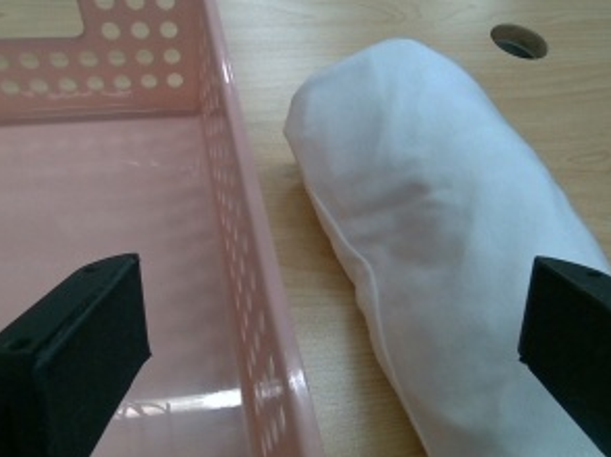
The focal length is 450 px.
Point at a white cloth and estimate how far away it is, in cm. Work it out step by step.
Location: (443, 206)
Edges: (369, 328), (590, 236)
Size in pixels = sqrt((590 - 369)^2 + (328 - 236)^2) = 239 px
True size: about 8.9 cm
Depth = focal length * true size / size in pixels = 450 * 8.9 / 239 = 16.8 cm
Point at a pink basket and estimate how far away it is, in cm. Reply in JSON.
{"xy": [50, 150], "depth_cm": 25.6}
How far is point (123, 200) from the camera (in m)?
0.244
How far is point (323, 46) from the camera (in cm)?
34.5
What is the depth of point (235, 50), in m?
0.331
